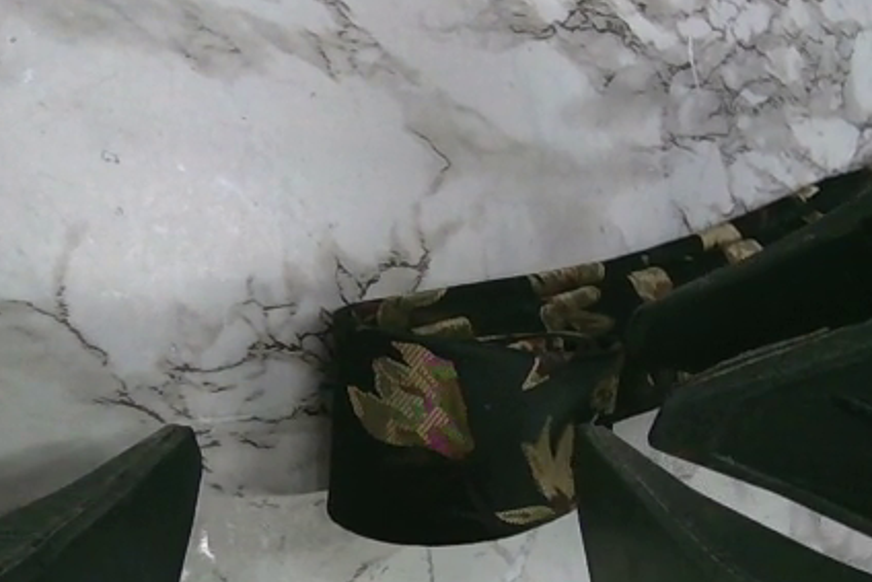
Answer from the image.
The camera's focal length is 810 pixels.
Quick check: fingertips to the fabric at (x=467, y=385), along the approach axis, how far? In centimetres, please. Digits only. 1.9
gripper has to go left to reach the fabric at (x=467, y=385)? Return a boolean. False
